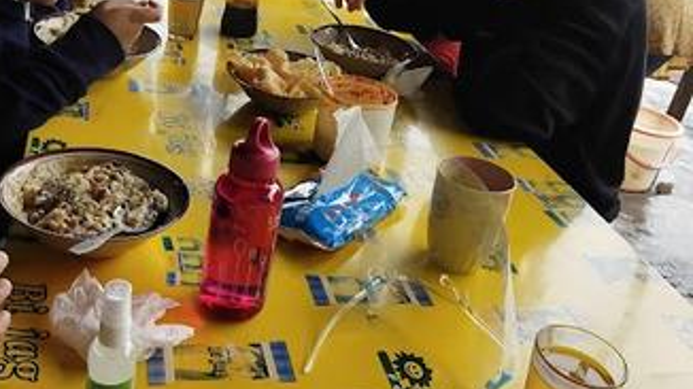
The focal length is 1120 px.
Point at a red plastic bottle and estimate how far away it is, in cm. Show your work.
Position in the image: (243, 228)
Endpoints: (226, 317), (262, 117)
Span in the image = √((262 − 226)² + (317 − 117)²) = 203 px
True span ≈ 17.5 cm
Distance = focal length × true span ÷ span in the image = 1120 × 17.5 ÷ 203 = 96.6 cm
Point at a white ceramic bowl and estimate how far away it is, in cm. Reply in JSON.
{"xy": [86, 160], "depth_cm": 113.6}
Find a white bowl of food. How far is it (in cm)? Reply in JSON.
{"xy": [92, 198], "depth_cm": 107.3}
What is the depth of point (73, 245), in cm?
99.3
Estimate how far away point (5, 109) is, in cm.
121.3
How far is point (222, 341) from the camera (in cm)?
95.1
